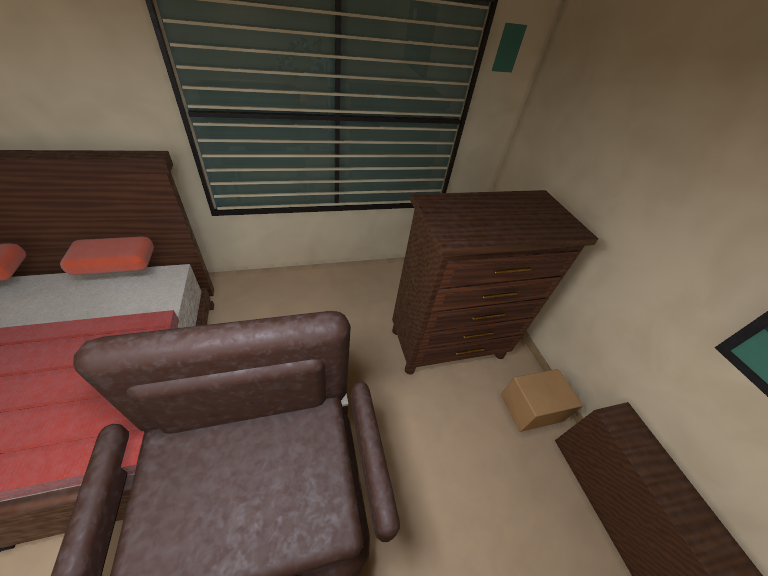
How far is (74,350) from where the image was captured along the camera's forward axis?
6.369 ft

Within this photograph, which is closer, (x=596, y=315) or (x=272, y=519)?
(x=272, y=519)

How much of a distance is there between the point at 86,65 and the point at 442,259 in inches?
98.22

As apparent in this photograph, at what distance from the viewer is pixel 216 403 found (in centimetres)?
156.3

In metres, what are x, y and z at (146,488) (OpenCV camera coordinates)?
(-1.083, 0.914, 1.496)

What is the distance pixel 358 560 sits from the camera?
1521 millimetres

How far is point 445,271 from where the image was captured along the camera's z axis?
191.3cm

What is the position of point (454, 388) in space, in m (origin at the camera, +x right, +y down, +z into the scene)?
(0.591, 0.843, 2.752)

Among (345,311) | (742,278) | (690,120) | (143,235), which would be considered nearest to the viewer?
(742,278)

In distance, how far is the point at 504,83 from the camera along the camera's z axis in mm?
2716

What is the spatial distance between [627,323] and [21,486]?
3.37m

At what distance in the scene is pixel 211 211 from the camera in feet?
9.36

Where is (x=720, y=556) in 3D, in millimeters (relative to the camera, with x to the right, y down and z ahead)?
(1693, 1351, 1651)

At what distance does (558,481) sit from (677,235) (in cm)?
178.6

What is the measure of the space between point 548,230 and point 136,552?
2.57 metres

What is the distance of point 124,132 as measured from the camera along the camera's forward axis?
7.631 ft

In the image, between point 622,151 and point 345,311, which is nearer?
point 622,151

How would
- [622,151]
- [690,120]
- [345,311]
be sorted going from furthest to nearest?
1. [345,311]
2. [622,151]
3. [690,120]

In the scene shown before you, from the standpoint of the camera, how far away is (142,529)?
1394 mm

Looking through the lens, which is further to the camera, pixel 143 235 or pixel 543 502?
pixel 143 235

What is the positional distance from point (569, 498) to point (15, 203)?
13.700ft

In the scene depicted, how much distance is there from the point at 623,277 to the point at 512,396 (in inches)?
45.82

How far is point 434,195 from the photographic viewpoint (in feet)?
7.10
